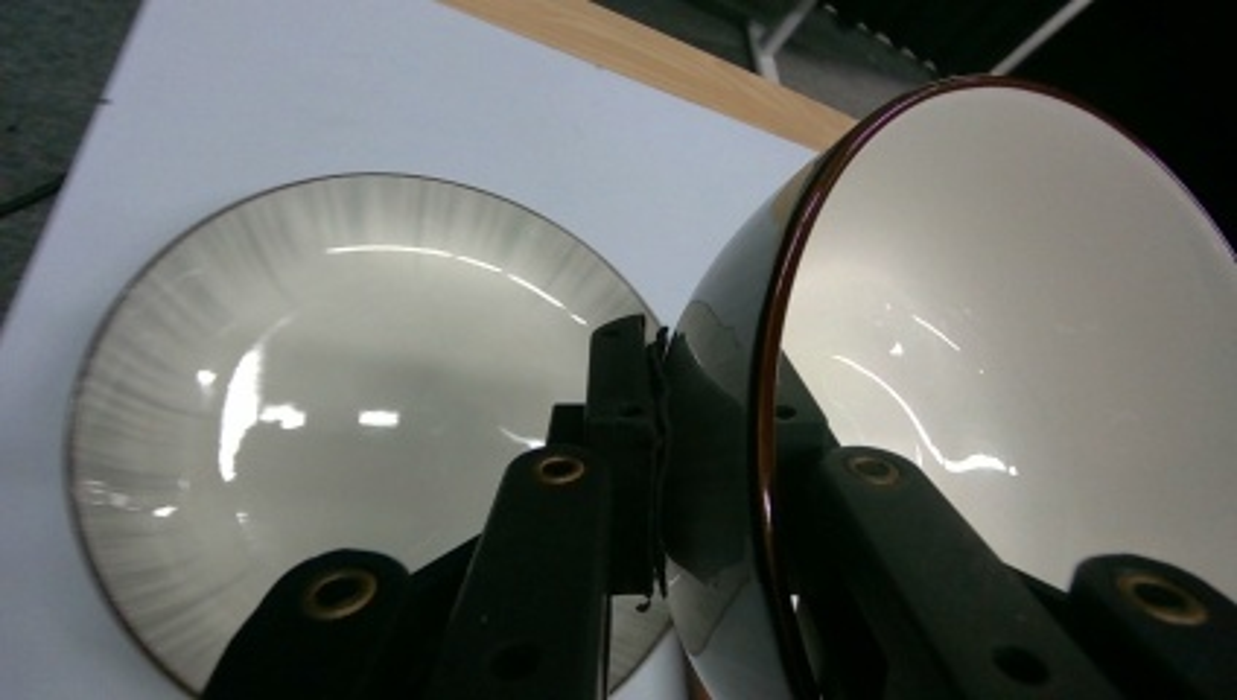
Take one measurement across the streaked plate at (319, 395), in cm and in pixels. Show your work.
Real size ≈ 17.1 cm
Edge pixels: (75, 527), (581, 242)
Apparent size = √((581 − 75)² + (527 − 242)²) = 581 px
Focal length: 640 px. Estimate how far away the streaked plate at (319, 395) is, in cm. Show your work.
Distance from the camera = focal length × real size ÷ apparent size = 640 × 17.1 ÷ 581 = 18.8 cm
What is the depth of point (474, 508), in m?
0.206
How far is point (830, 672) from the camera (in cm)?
6.7
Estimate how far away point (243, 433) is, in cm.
18.1
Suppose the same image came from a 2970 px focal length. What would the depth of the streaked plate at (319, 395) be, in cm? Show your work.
Distance from the camera = focal length × real size ÷ apparent size = 2970 × 17.1 ÷ 581 = 87.4 cm
